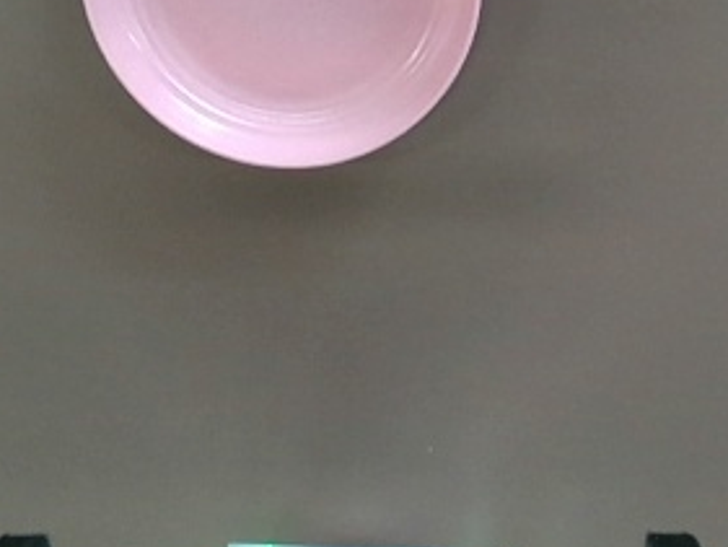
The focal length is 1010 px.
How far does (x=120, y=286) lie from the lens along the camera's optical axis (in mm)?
606

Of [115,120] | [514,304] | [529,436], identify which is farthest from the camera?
[529,436]

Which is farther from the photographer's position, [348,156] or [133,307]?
[133,307]

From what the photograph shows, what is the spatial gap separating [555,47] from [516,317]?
167mm

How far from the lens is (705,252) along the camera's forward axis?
576 millimetres

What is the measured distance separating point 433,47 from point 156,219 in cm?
19.1

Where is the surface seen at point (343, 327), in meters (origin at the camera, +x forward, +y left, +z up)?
(0.612, 0.012, -0.032)

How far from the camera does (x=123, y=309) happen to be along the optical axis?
0.614 meters

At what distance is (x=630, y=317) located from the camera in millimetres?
599

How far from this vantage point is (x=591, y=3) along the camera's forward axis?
50.8 cm

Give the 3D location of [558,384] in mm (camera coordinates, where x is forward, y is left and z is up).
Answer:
(625, -120, -68)

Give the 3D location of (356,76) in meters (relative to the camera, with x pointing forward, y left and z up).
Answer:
(0.531, 0.004, 0.105)

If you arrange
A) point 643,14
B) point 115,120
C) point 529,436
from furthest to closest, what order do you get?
point 529,436 → point 115,120 → point 643,14

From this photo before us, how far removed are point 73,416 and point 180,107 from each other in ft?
0.761

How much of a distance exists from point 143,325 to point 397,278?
157mm

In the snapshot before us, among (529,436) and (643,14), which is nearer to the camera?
(643,14)

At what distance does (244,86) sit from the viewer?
1.766 ft

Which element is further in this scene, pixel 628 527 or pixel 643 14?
pixel 628 527

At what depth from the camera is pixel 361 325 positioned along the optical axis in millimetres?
611

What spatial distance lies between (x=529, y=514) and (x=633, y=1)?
1.139ft

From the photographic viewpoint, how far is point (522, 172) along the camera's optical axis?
21.92 inches

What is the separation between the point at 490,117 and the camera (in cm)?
54.2

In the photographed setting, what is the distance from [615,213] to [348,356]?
0.599 ft
